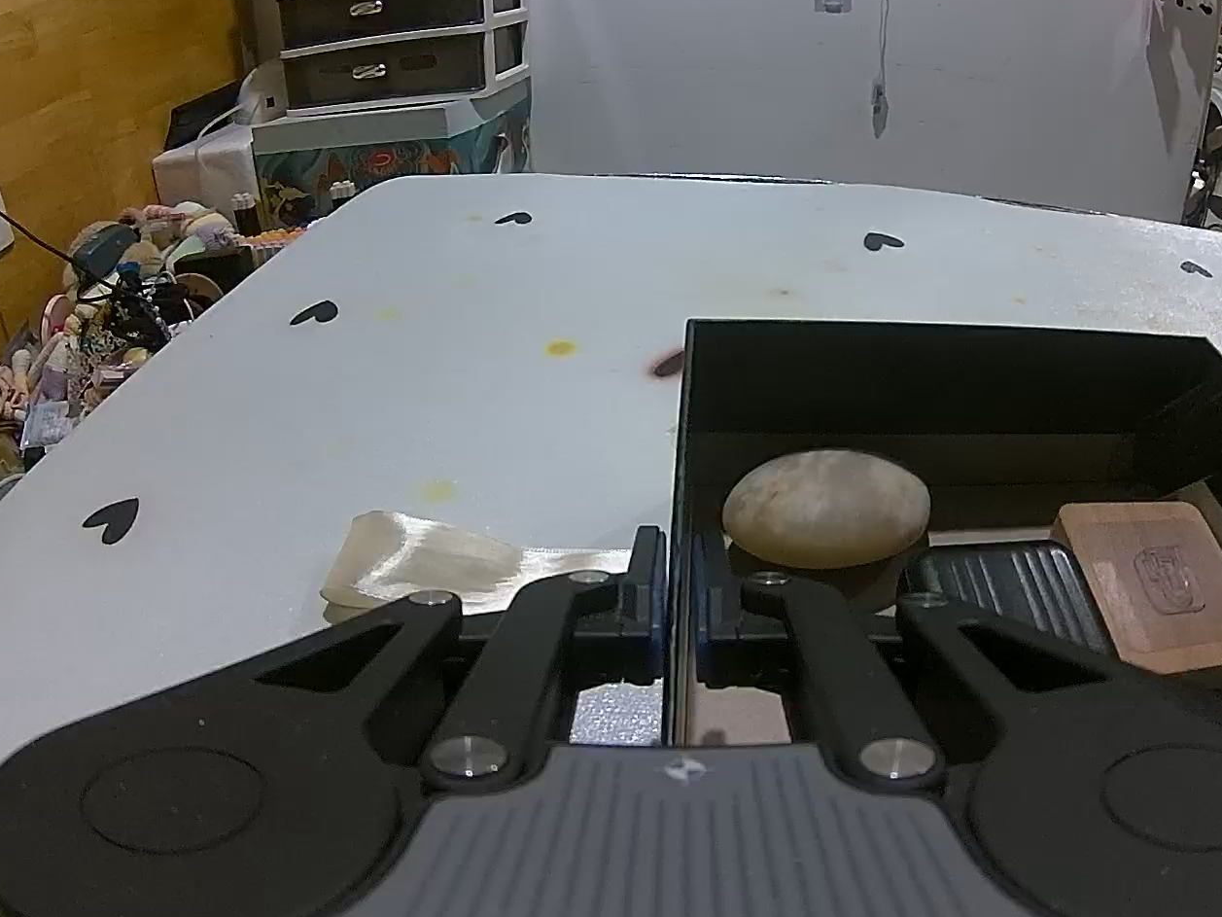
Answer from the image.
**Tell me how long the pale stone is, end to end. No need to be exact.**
65 mm.

